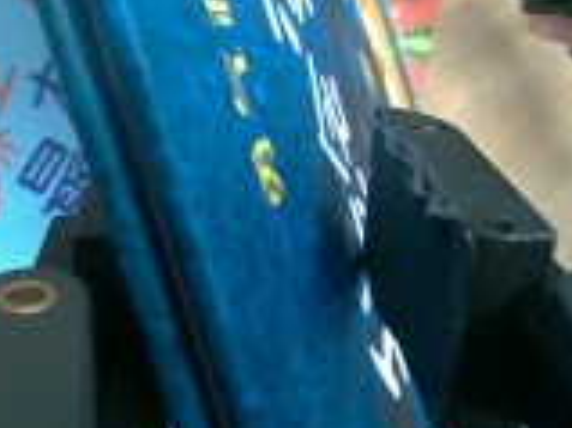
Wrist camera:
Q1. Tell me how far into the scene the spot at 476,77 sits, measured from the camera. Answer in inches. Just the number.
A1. 16.1

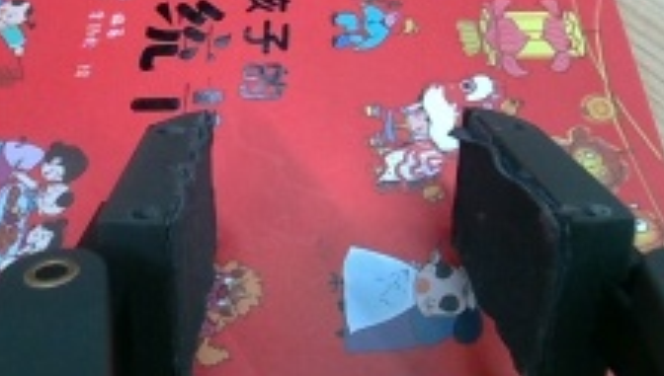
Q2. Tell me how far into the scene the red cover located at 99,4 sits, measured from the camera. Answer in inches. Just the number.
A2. 5.3

